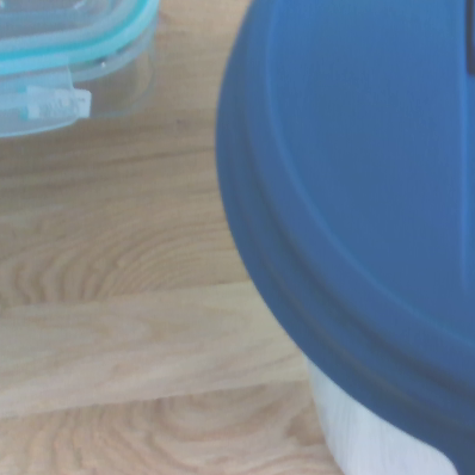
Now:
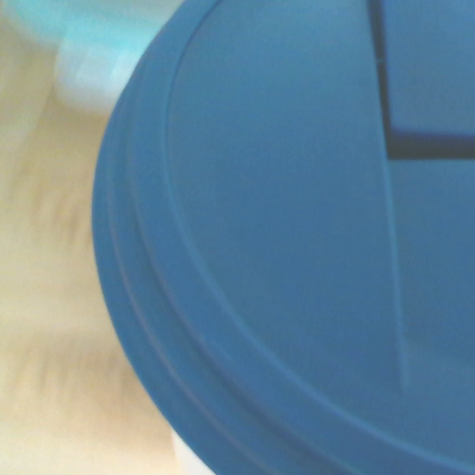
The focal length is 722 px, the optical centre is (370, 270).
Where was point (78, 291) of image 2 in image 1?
[68, 348]
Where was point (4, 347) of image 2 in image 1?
out of view
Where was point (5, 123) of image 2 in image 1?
out of view
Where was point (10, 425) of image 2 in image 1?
out of view
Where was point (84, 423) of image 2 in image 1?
out of view
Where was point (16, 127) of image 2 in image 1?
out of view
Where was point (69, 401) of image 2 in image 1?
out of view
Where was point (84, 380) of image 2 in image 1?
[103, 448]
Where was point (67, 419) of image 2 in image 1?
out of view
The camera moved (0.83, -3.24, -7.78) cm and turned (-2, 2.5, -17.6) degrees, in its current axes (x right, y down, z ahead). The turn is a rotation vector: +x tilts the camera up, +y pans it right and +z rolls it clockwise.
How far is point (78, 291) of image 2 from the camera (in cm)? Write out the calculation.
Same point in image 1: (68, 348)
Lens distortion: small
Corrected for the turn = (68, 348) rotated by (2, -2.5, 17.6) degrees = (25, 223)
Parallax in y = 223 - 291 = -68 px
Pixels from centre = 223 - 270 = -47 px
Depth = (focal length * move down - pixels from centre * move ahead) / parallax = (722 * (-3.24) - (-47) * (-7.78)) / (-68) = (-2339.28 - 365.66) / (-68) = -2704.94 / (-68) = 39.8 cm
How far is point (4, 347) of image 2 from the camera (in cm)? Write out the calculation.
Same point in image 1: out of view, so can't triangulate
Depth by eye ~ 38.1 cm
